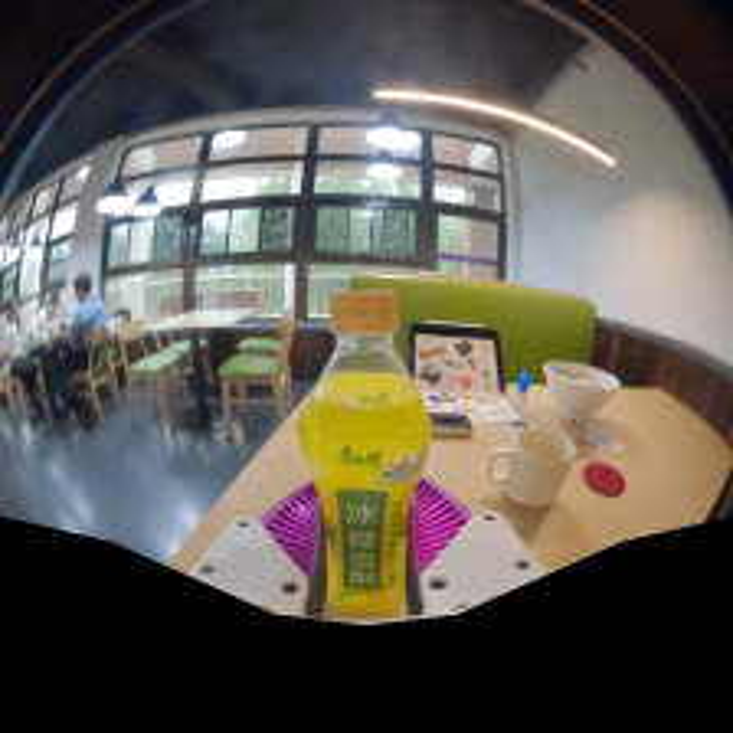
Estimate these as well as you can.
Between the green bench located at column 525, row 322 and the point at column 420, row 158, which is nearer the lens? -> green bench located at column 525, row 322
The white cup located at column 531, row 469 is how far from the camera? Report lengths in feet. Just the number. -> 0.8
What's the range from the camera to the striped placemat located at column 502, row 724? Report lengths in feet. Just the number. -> Striped placemat not visible
